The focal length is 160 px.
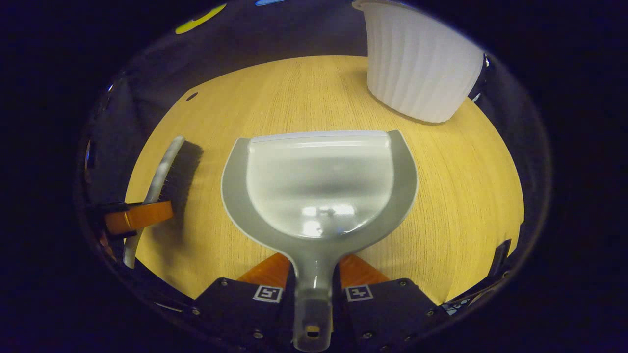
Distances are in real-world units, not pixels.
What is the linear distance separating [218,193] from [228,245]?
0.08m

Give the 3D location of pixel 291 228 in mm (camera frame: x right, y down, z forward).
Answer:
(-24, 56, 151)

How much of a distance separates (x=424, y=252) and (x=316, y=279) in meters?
0.13

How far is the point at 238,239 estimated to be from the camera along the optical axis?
0.16 m

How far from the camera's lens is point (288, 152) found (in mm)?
180

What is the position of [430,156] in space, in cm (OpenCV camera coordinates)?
(16.2, -3.8, 17.5)

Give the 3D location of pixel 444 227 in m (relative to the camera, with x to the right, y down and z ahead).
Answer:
(0.160, 0.066, 0.137)

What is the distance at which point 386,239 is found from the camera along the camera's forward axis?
144mm

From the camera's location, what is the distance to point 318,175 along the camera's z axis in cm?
16.9

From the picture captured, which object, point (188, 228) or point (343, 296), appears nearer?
point (343, 296)

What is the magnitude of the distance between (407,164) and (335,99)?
6.58 inches

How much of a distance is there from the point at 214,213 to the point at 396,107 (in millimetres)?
315

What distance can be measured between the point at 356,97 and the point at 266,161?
18.9cm

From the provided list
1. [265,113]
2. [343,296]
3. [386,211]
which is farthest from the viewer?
[265,113]

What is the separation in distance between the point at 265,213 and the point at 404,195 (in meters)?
0.14

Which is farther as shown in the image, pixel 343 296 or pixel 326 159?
pixel 326 159

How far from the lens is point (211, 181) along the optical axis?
0.619 ft

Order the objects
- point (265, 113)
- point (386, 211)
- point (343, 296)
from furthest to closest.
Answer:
point (265, 113) → point (386, 211) → point (343, 296)

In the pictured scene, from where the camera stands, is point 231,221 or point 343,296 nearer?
point 343,296

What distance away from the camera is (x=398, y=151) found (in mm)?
157

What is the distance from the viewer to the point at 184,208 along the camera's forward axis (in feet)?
0.58

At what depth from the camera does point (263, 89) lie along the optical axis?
0.26 metres

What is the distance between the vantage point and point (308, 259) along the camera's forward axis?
4.29 inches
